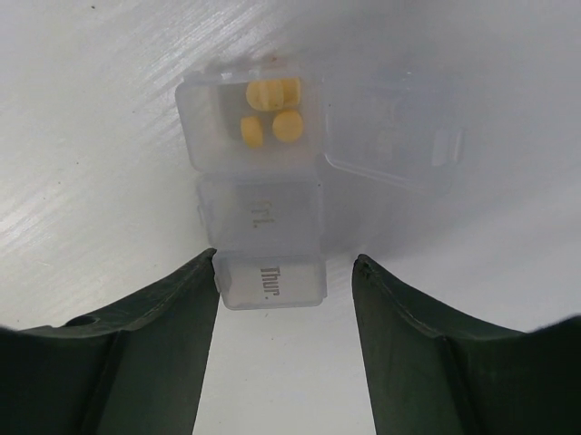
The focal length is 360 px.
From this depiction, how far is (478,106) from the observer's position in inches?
4.64

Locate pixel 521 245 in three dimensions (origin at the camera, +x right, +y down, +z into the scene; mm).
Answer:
(96, 12, 147)

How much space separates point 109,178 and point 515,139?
0.15 meters

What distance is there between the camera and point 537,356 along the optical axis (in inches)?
1.61

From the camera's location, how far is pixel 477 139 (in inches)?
4.87

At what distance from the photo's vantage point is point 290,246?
12.5cm

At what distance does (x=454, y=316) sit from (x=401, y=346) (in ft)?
0.05

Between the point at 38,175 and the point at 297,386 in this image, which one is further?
the point at 297,386

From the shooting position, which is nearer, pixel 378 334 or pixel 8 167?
pixel 378 334

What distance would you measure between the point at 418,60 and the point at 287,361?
5.99 inches

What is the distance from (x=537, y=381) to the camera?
41mm

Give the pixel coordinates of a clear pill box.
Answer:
(263, 227)

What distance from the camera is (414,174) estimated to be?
0.13 meters

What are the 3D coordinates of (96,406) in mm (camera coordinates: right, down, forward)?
(-34, 33, 61)

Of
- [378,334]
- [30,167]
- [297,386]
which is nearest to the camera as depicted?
[378,334]

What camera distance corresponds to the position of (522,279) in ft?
0.51

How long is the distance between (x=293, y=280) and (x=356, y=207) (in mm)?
37

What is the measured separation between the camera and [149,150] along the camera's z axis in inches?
5.00
